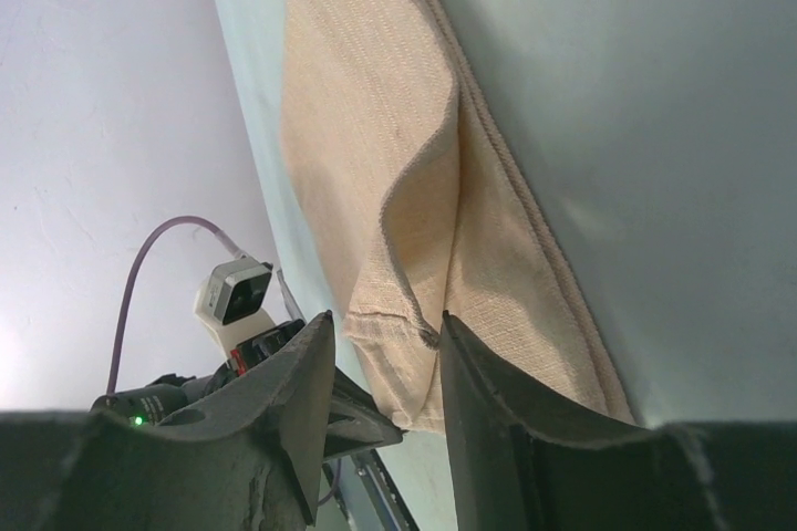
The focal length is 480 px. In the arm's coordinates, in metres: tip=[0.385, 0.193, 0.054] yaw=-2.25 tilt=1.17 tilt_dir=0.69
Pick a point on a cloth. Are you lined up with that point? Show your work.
Cloth: pixel (434, 238)
Spot straight below the gripper: (491, 286)
Gap right in the image ~ -0.023 m
Gap up in the image ~ 0.007 m
Image right, in the arm's axes = (cos(yaw), sin(yaw)) = (cos(-2.25), sin(-2.25)) = (-0.628, -0.778)
Image up, in the arm's axes = (-sin(yaw), cos(yaw)) = (0.778, -0.628)
Move = gap right * image right + gap up * image up = -0.023 * (-0.628, -0.778) + 0.007 * (0.778, -0.628) = (0.020, 0.013) m
Goal = tip + move = (0.385, 0.193) + (0.020, 0.013) = (0.405, 0.206) m
Distance to move = sqrt(0.020**2 + 0.013**2) = 0.024 m
Lined up (within 0.02 m)? 0.024 >= 0.02, so no
